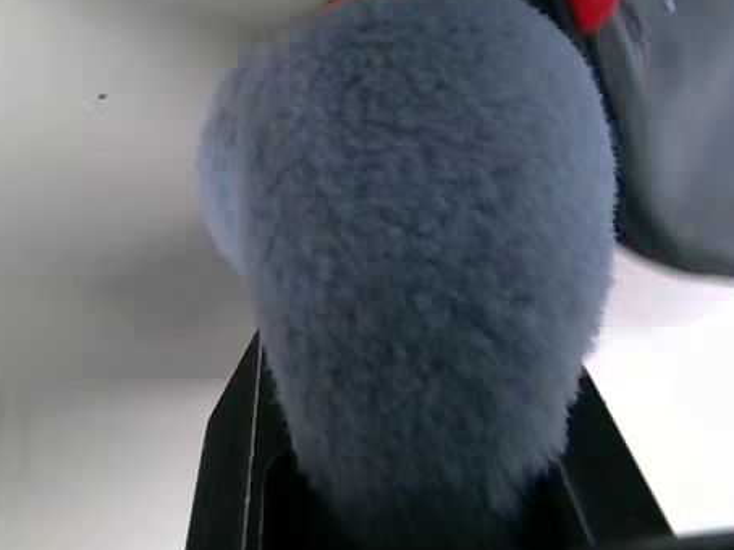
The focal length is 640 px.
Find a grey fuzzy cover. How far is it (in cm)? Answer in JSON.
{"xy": [419, 233], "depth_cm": 5.4}
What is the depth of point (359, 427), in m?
0.06
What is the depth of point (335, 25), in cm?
6.1
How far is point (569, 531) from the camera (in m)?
0.05
